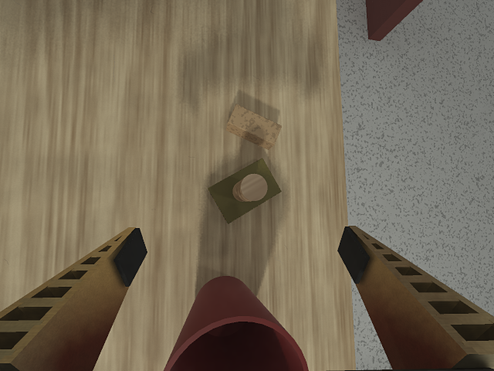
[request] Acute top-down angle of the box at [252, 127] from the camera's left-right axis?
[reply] Around 22 deg
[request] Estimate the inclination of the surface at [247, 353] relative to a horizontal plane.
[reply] Around 82 deg
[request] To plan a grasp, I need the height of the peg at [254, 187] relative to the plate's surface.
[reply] Around 6 cm
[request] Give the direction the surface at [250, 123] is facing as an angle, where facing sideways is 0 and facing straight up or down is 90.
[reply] Around 90 deg
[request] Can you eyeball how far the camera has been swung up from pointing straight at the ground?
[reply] Around 12 deg
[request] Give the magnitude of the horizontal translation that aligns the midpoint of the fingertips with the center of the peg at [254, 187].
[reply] Around 4 cm
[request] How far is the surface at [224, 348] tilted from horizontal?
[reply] Around 83 deg
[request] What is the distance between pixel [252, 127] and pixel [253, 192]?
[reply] Around 9 cm
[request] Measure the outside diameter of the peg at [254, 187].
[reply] Around 2 cm
